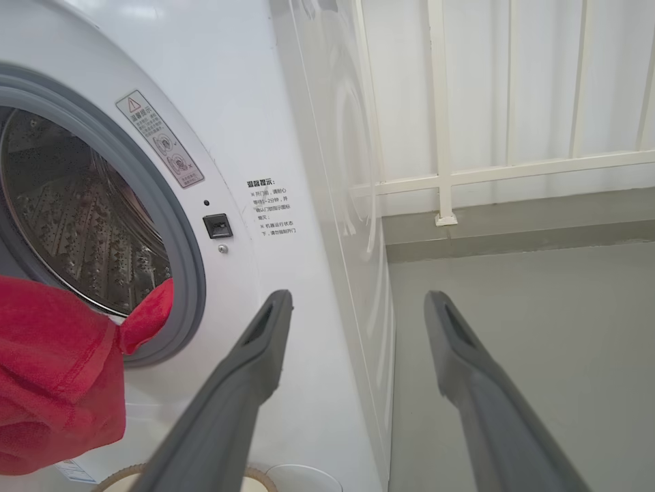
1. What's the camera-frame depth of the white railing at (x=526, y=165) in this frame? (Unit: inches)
approx. 43.9 in
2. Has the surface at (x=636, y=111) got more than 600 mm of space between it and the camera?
yes
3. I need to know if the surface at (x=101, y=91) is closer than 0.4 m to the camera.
yes
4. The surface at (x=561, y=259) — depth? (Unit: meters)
approx. 0.970 m
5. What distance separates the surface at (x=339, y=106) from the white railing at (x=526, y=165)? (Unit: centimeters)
approx. 99.3 cm
